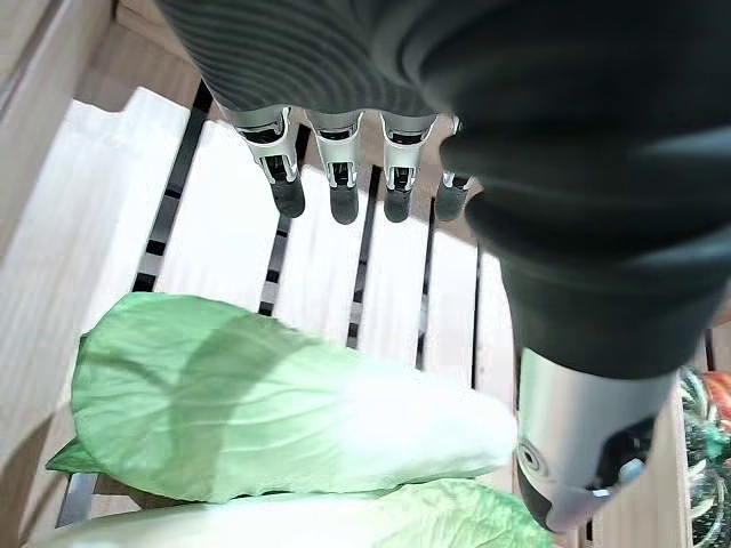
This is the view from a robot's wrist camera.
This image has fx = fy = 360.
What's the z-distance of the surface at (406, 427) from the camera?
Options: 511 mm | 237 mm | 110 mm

237 mm

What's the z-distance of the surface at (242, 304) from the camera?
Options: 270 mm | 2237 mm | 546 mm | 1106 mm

270 mm

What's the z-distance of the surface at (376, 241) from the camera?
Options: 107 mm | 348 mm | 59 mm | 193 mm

348 mm

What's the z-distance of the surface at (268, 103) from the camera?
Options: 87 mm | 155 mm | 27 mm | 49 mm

87 mm

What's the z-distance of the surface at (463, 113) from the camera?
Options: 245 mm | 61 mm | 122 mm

61 mm

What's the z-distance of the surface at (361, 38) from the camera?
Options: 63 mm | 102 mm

63 mm

